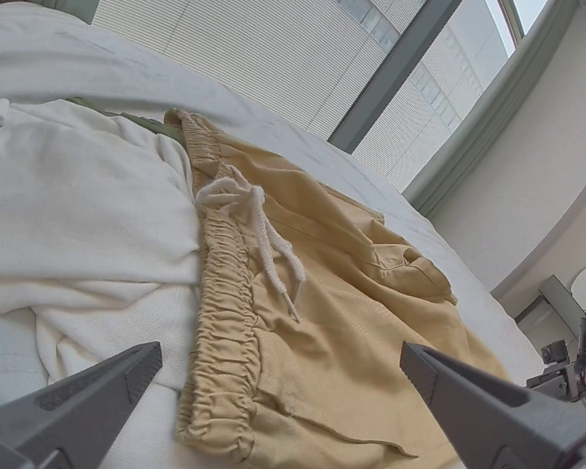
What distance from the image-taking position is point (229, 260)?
0.134 metres

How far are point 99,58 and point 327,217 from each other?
52.4 centimetres

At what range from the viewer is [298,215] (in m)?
0.254

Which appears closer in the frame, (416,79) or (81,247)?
(81,247)

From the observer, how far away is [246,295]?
13.2cm

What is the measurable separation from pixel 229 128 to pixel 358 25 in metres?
1.174

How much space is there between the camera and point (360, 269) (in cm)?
27.4

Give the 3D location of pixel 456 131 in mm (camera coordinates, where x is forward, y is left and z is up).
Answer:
(1553, -1156, 704)

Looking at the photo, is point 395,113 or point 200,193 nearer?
point 200,193

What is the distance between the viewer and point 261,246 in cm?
16.2

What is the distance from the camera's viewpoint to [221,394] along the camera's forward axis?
83 millimetres

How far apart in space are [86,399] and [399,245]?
0.341 m

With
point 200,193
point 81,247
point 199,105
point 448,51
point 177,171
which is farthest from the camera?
point 448,51

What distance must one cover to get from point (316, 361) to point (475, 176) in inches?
87.04

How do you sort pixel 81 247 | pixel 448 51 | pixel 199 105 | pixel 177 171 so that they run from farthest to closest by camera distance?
pixel 448 51 > pixel 199 105 > pixel 177 171 > pixel 81 247

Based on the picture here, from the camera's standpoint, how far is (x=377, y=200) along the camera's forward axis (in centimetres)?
77.9

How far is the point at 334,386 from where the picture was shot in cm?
15.7

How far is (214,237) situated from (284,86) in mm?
1262

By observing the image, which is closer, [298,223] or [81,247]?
[81,247]

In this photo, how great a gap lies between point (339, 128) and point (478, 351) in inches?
53.01

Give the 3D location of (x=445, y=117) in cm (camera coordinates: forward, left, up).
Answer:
(152.3, -105.7, 78.6)

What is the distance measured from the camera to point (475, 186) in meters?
1.756

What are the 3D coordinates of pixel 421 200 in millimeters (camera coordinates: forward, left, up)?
(1783, -948, 243)
